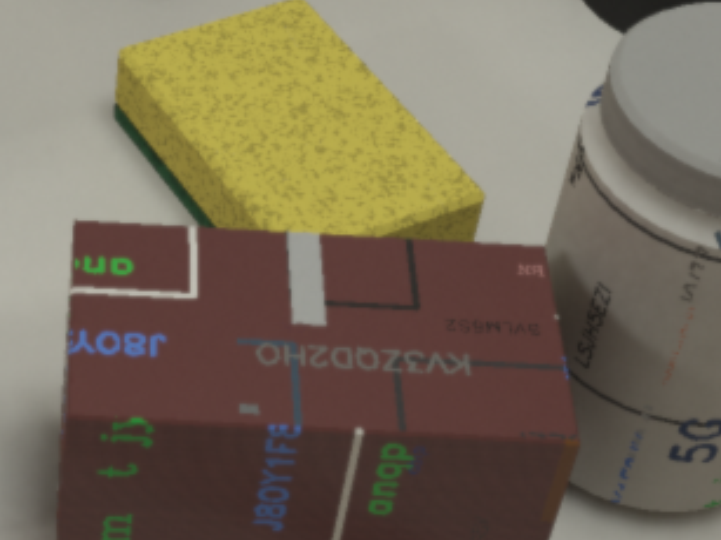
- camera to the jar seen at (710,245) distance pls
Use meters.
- Approximately 0.518 m.
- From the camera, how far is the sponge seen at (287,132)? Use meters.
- Approximately 0.638 m.
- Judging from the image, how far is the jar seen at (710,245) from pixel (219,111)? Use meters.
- Approximately 0.178 m.
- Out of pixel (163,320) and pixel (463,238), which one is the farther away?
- Pixel (463,238).
